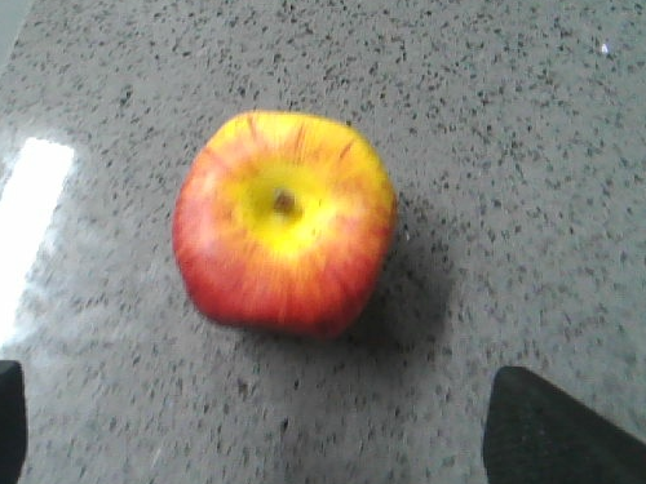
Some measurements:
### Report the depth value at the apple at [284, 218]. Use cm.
I'd estimate 17.9 cm.

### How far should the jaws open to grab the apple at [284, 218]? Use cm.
Something like 6.2 cm.

